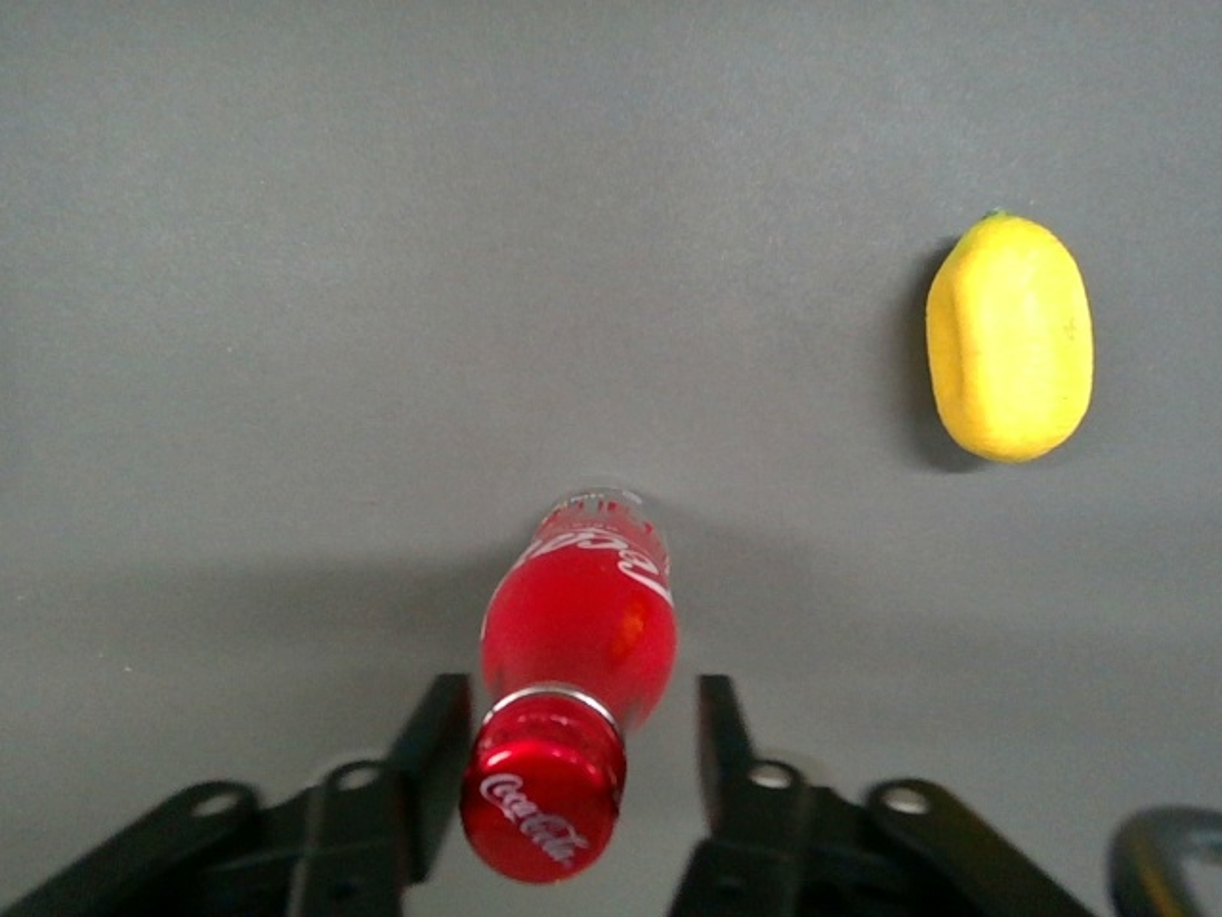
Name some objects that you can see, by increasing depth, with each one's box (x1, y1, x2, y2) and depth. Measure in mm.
red Coca-Cola bottle: [460, 489, 676, 883], 161 mm
yellow lemon: [926, 210, 1094, 462], 255 mm

